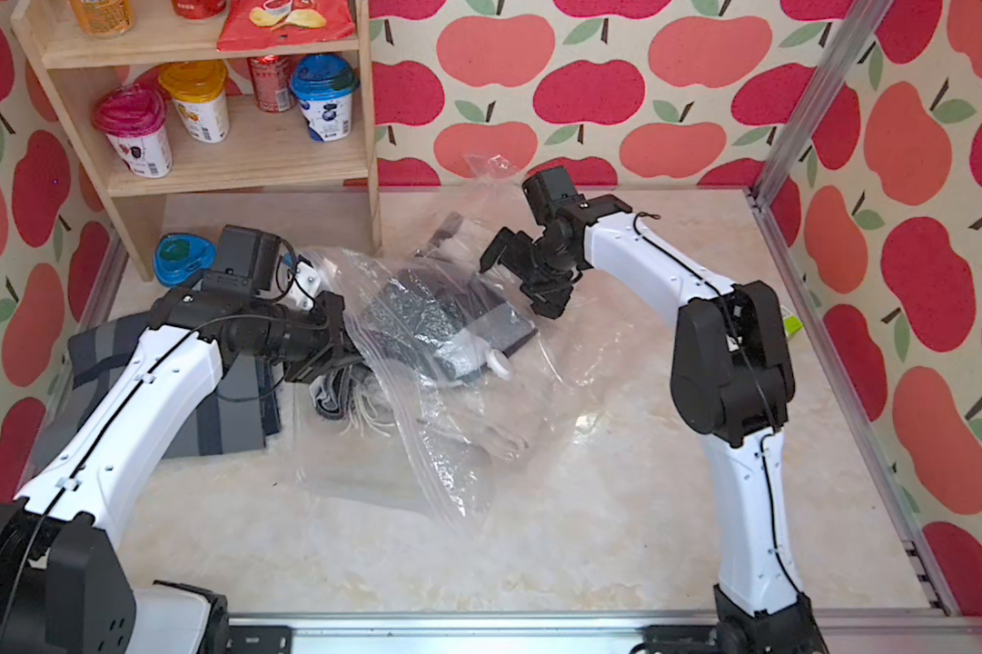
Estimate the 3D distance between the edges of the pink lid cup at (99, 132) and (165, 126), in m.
0.084
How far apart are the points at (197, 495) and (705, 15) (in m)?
1.011
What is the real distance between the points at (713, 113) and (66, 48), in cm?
99.9
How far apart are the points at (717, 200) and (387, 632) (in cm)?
91.7
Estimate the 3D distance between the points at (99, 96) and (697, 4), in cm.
87.5
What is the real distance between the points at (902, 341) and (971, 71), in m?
0.362
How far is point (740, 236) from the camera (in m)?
1.166
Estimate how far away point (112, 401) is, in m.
0.501
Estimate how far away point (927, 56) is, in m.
0.886
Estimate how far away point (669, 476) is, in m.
0.907
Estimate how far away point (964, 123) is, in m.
0.819
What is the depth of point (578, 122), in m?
1.170
